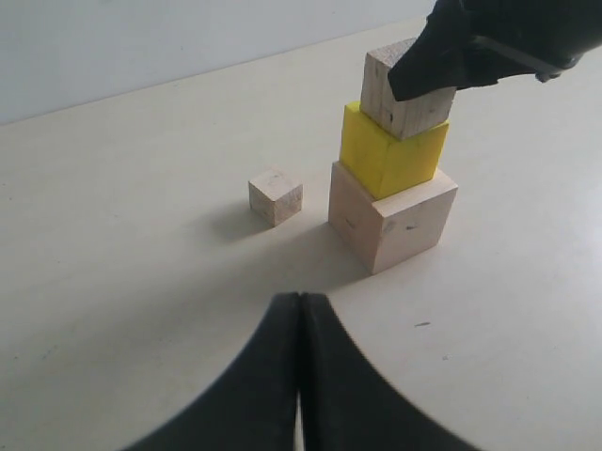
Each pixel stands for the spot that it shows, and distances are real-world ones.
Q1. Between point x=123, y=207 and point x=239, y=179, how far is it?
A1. About 126 millimetres.

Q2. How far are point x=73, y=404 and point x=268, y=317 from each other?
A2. Just about 321 millimetres.

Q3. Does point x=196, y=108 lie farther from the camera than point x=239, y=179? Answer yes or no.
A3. Yes

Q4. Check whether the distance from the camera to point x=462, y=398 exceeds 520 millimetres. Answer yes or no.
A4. No

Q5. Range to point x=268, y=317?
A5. It's roughly 101 millimetres from the lens.

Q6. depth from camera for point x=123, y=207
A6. About 492 millimetres from the camera.

